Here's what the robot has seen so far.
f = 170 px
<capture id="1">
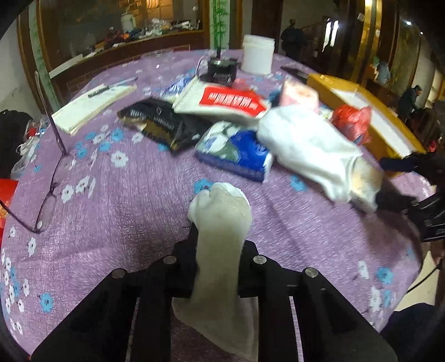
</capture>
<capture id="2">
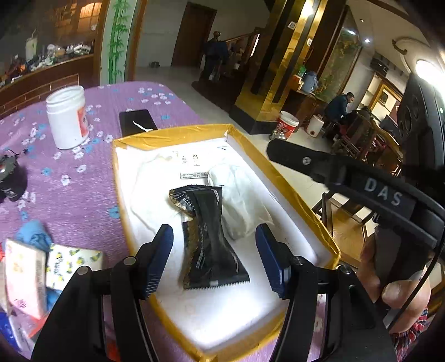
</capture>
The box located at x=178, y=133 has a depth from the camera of 29.0cm.
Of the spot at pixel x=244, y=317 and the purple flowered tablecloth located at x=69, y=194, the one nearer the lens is the spot at pixel x=244, y=317.
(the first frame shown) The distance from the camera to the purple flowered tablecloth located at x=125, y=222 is 13.4cm.
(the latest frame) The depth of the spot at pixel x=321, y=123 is 261.5cm.
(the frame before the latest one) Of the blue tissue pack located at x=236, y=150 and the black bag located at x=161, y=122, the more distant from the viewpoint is the black bag.
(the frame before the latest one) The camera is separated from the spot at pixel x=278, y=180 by 16.1cm.
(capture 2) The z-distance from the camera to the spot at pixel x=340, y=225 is 69.2cm.
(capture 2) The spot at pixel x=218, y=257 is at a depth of 16.1cm.
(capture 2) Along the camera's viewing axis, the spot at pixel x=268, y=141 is 209.7cm out.
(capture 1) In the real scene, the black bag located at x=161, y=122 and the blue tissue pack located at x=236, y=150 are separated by 10.2cm, point to point.
